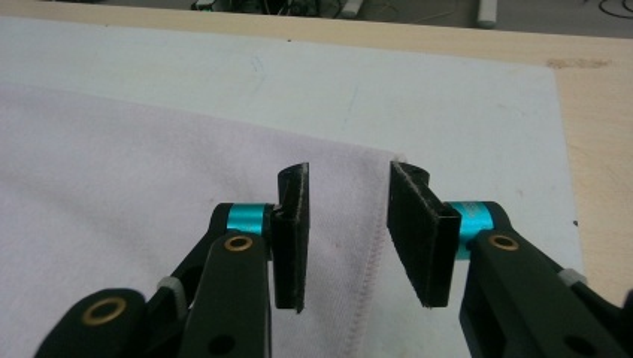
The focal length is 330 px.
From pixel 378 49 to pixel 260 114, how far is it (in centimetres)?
10.7

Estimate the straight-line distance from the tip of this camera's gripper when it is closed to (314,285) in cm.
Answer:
5.4

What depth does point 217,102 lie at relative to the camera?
23.1 centimetres

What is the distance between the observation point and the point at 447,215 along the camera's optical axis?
0.230 feet

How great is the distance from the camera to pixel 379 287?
5.62 inches

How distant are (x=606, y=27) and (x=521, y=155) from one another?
160.8cm

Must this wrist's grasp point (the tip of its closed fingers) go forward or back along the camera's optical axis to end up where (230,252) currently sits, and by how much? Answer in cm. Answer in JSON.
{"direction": "back", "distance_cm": 4.7}

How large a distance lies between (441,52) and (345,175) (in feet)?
0.526

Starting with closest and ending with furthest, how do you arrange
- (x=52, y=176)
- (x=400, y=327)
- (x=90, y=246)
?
(x=400, y=327), (x=90, y=246), (x=52, y=176)

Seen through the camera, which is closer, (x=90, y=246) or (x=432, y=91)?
(x=90, y=246)

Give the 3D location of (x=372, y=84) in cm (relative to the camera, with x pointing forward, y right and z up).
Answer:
(22.6, 3.9, 6.6)

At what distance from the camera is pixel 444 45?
273 mm

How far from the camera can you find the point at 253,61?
0.257m

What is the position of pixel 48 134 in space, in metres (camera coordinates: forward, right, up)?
(0.228, -0.190, 0.031)

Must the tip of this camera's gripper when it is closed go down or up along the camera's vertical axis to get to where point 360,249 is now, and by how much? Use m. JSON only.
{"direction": "down", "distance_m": 0.027}

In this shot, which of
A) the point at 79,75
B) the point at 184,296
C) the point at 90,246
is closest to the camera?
the point at 184,296

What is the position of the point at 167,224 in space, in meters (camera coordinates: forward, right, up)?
(0.173, -0.079, -0.025)

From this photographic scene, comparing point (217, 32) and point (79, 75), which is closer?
point (79, 75)

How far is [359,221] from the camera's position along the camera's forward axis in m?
0.163

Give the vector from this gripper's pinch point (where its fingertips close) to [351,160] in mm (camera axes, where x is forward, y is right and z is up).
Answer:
(75, 12, 17)

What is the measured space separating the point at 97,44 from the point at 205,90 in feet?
0.488

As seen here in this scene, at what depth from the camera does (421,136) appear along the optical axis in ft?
0.633

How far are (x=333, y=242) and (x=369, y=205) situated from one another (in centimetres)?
2.8

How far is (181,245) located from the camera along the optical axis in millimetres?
164

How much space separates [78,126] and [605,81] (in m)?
0.381

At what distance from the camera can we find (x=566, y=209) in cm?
15.7

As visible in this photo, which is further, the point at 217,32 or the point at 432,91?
the point at 217,32
